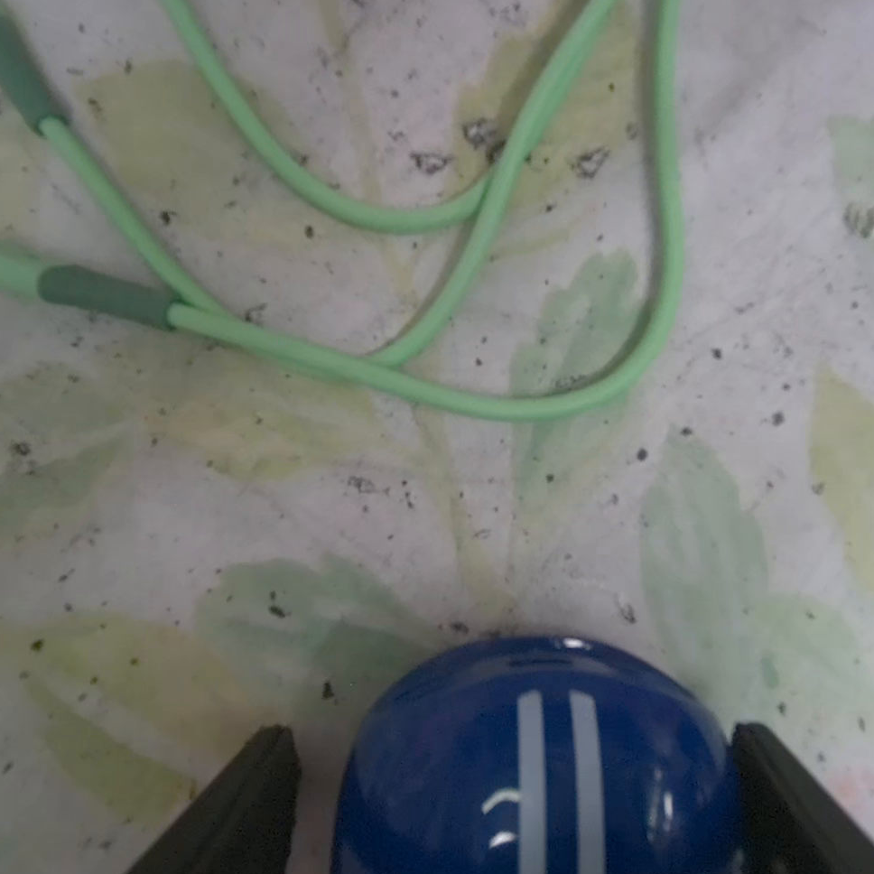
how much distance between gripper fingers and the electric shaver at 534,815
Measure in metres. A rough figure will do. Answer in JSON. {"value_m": 0.02}
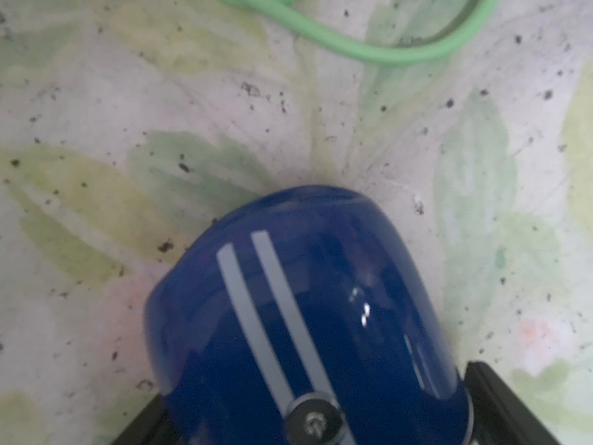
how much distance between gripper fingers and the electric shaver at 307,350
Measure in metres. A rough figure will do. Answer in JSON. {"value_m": 0.04}
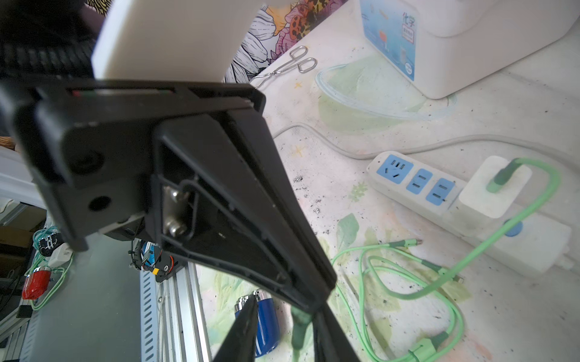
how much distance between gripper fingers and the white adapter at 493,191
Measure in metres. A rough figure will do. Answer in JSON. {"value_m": 0.20}
